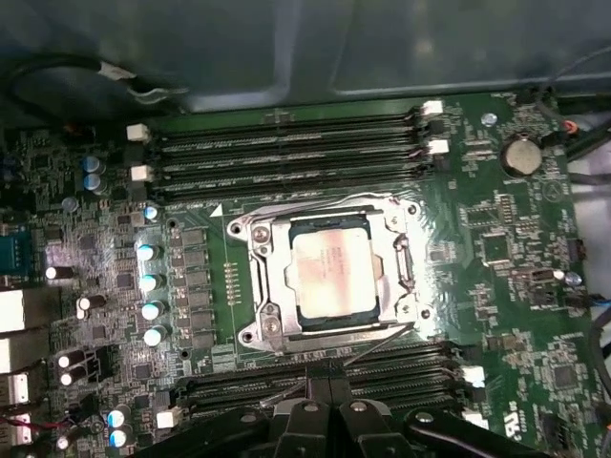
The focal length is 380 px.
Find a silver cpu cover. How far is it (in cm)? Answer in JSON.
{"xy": [340, 267], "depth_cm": 19.2}
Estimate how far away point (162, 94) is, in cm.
17.8
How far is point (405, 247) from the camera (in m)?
0.20
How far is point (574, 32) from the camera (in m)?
0.17
